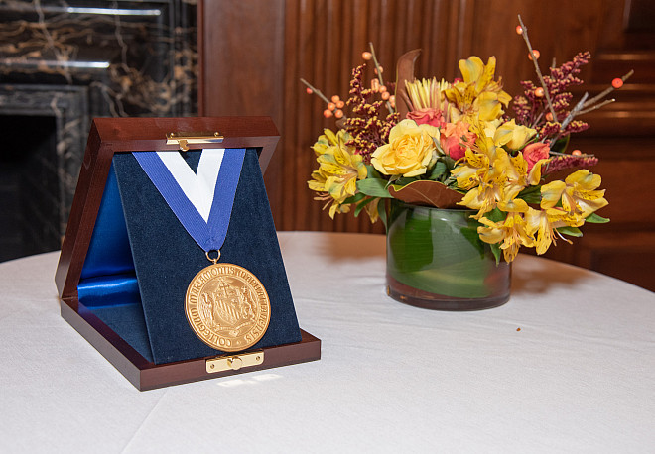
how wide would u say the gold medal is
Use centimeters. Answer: The estimated width of the gold medal is 7 centimeters.
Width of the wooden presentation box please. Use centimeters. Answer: The wooden presentation box is roughly 18 centimeters across.
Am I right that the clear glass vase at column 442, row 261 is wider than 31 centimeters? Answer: no
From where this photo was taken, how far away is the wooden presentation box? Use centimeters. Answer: The estimated depth of the wooden presentation box from the camera is 94 centimeters.
